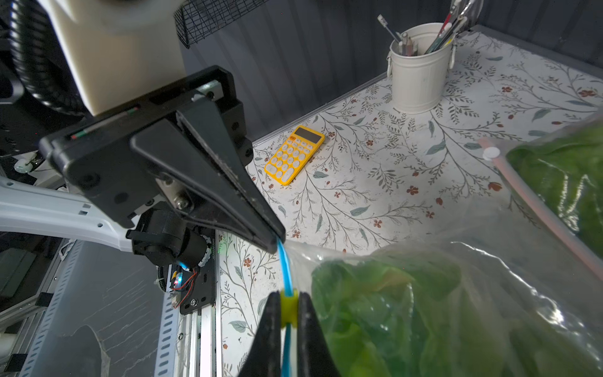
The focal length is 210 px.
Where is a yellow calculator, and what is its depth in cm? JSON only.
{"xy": [285, 164], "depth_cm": 47.1}
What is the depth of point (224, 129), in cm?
11.0
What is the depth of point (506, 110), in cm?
36.0
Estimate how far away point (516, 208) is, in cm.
28.6
